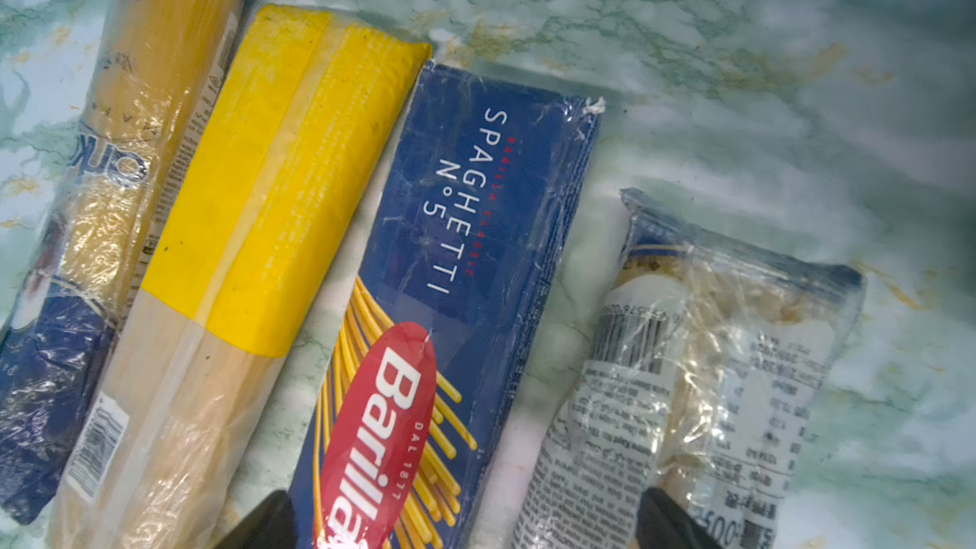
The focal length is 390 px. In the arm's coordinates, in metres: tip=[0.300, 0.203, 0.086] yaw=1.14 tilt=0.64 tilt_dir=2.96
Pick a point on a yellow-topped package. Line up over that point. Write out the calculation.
Yellow-topped package: at (321, 77)
Spot straight below the gripper: (475, 464)
Offset right in the picture ≈ -0.069 m
Offset up in the picture ≈ 0.147 m
Picture right, in the arm's axes = (cos(yaw), sin(yaw)) = (cos(1.14), sin(1.14)) = (0.418, 0.909)
Picture up, in the arm's axes = (-sin(yaw), cos(yaw)) = (-0.909, 0.418)
Move = offset right × picture right + offset up × picture up = -0.069 × (0.418, 0.909) + 0.147 × (-0.909, 0.418) = (-0.162, -0.001) m
Target = tip + move = (0.300, 0.203) + (-0.162, -0.001) = (0.138, 0.202) m
Distance to move = √((-0.162)² + (-0.001)²) = 0.162 m
Lined up already (within 0.02 m)? 0.162 ≥ 0.02, so no
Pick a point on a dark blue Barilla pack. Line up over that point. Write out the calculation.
Dark blue Barilla pack: at (493, 149)
Spot straight below the gripper: (475, 464)
Offset right in the picture ≈ 0.008 m
Offset up in the picture ≈ 0.106 m
Picture right, in the arm's axes = (cos(yaw), sin(yaw)) = (cos(1.14), sin(1.14)) = (0.418, 0.909)
Picture up, in the arm's axes = (-sin(yaw), cos(yaw)) = (-0.909, 0.418)
Move = offset right × picture right + offset up × picture up = 0.008 × (0.418, 0.909) + 0.106 × (-0.909, 0.418) = (-0.093, 0.052) m
Target = tip + move = (0.300, 0.203) + (-0.093, 0.052) = (0.207, 0.255) m
Distance to move = √((-0.093)² + 0.052²) = 0.107 m
Lined up already (within 0.02 m)? 0.107 ≥ 0.02, so no
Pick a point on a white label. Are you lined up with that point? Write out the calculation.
White label: at (105, 428)
Spot straight below the gripper: (475, 464)
Offset right in the picture ≈ -0.154 m
Offset up in the picture ≈ 0.005 m
Picture right, in the arm's axes = (cos(yaw), sin(yaw)) = (cos(1.14), sin(1.14)) = (0.418, 0.909)
Picture up, in the arm's axes = (-sin(yaw), cos(yaw)) = (-0.909, 0.418)
Move = offset right × picture right + offset up × picture up = -0.154 × (0.418, 0.909) + 0.005 × (-0.909, 0.418) = (-0.069, -0.138) m
Target = tip + move = (0.300, 0.203) + (-0.069, -0.138) = (0.231, 0.065) m
Distance to move = √((-0.069)² + (-0.138)²) = 0.154 m
Lined up (within 0.02 m)? 0.154 ≥ 0.02, so no
